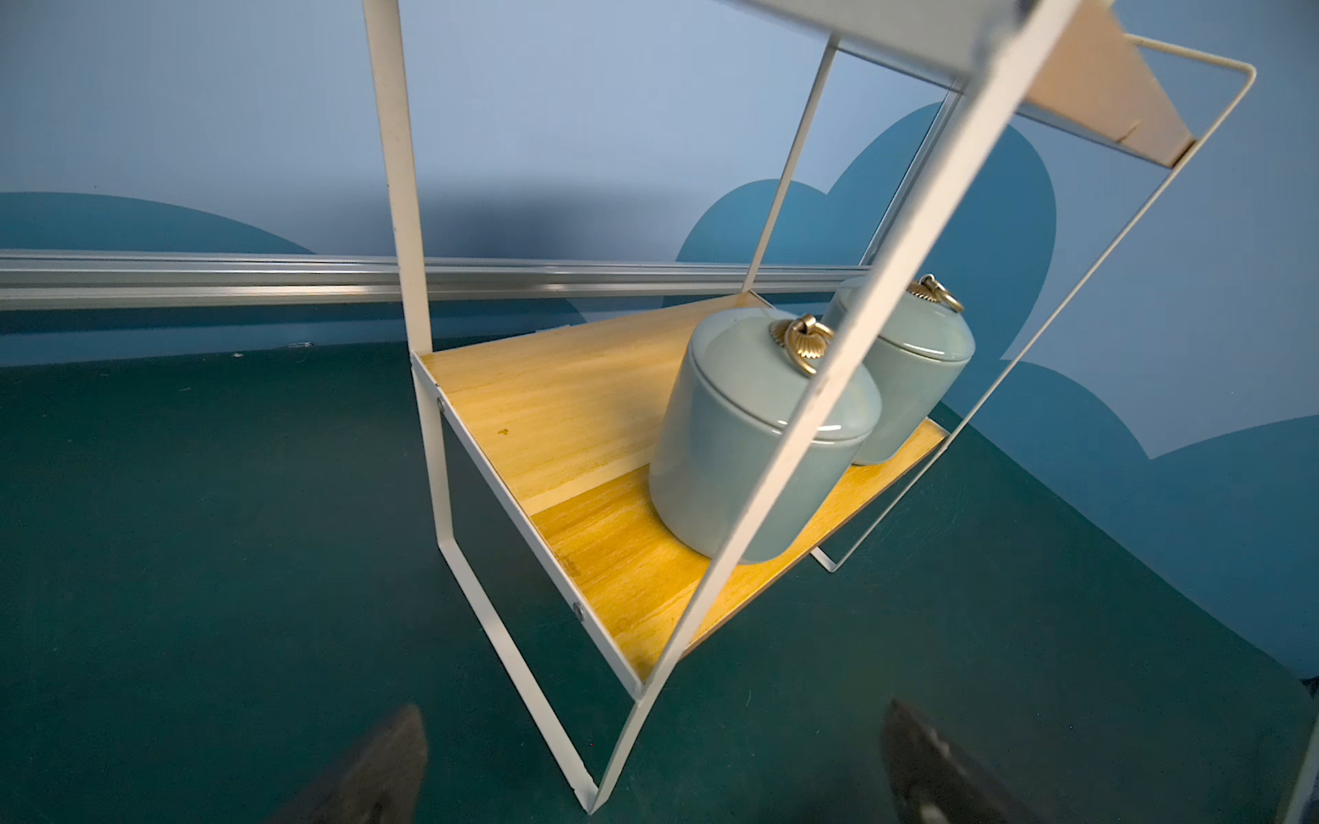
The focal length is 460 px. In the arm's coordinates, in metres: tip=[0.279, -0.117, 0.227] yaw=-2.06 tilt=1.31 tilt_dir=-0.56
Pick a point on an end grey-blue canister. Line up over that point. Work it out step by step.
End grey-blue canister: pixel (739, 387)
Going straight down, the gripper lands: below the picture
Offset right in the picture ≈ 0.025 m
Offset up in the picture ≈ 0.088 m
Picture right, in the arm's axes = (cos(yaw), sin(yaw)) = (cos(-2.06), sin(-2.06)) = (-0.470, -0.883)
Picture up, in the arm's axes = (-sin(yaw), cos(yaw)) = (0.883, -0.470)
Move = offset right × picture right + offset up × picture up = 0.025 × (-0.470, -0.883) + 0.088 × (0.883, -0.470) = (0.066, -0.063) m
Goal = tip + move = (0.279, -0.117) + (0.066, -0.063) = (0.345, -0.180) m
Length of the move = √(0.066² + (-0.063)²) = 0.091 m
Already lined up (within 0.02 m)? 0.091 ≥ 0.02, so no
